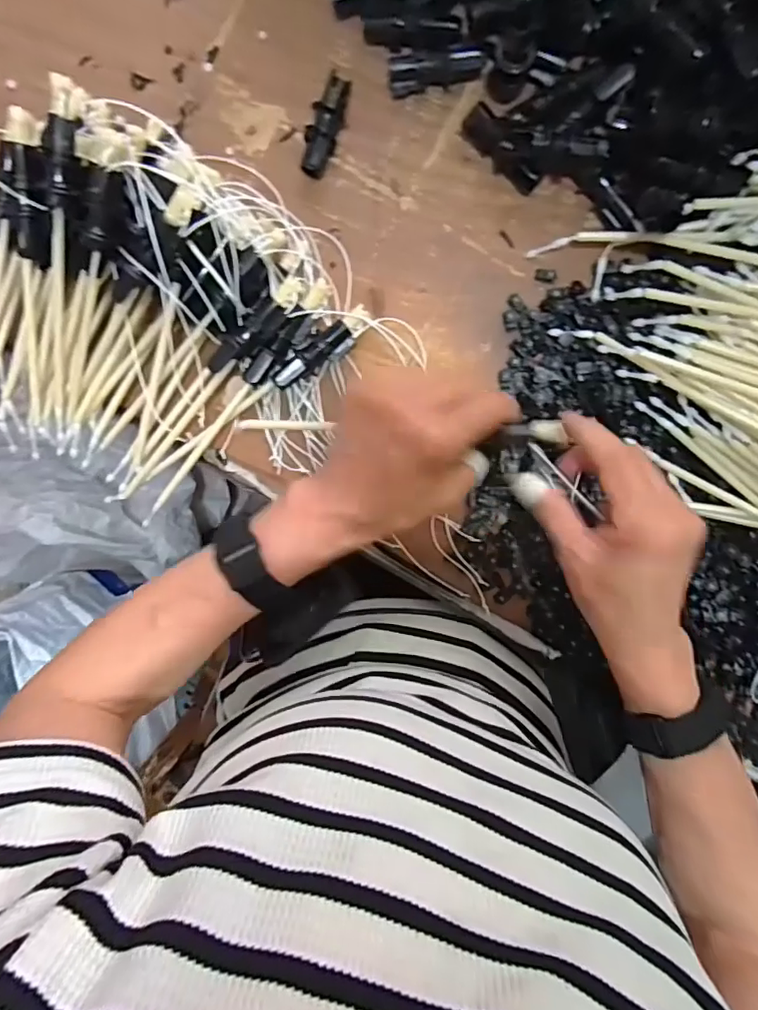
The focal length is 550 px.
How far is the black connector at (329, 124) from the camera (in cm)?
39.7
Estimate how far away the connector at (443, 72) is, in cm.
38.5
